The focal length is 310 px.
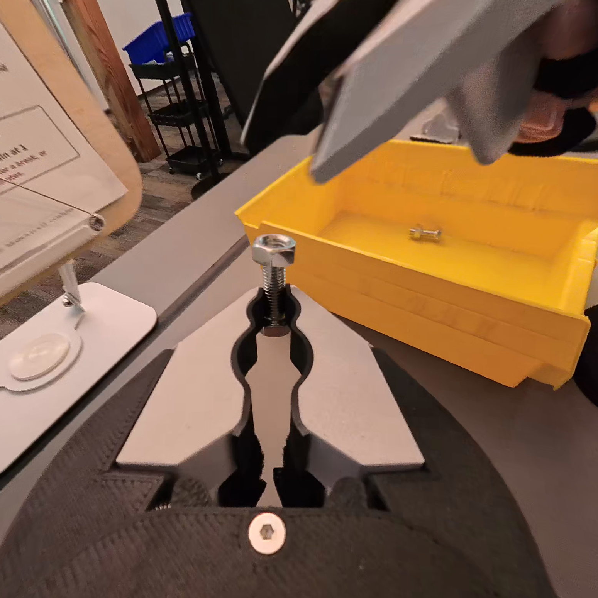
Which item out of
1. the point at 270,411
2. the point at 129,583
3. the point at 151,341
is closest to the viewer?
the point at 129,583

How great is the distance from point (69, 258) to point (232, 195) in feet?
1.182

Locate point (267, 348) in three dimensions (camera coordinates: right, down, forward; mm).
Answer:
(-33, 52, 319)

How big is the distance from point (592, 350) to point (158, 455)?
13.39 inches

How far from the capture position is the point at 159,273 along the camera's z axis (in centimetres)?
42.4

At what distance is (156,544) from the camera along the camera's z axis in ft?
0.149

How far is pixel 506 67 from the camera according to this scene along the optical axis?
93 millimetres

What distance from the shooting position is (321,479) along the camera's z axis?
72 mm

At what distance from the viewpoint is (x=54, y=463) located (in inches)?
2.32

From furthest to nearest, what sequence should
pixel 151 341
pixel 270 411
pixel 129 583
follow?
pixel 151 341, pixel 270 411, pixel 129 583

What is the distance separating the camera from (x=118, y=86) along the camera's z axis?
7.744ft

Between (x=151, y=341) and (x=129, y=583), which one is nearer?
(x=129, y=583)

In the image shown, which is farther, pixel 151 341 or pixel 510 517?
pixel 151 341

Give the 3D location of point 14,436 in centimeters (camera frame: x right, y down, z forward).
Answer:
(-26.6, 12.8, 26.4)

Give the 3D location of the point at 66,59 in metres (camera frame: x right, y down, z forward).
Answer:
(-0.189, -0.194, 0.251)

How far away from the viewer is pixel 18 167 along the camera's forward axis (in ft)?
0.727

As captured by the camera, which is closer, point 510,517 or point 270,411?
point 510,517

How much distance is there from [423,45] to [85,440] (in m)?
0.113

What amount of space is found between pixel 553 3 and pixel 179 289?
1.275 ft

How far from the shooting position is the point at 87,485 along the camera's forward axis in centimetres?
5.6

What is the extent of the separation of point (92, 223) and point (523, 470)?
377mm

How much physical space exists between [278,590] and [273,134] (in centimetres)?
12.9

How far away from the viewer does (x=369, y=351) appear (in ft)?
0.311
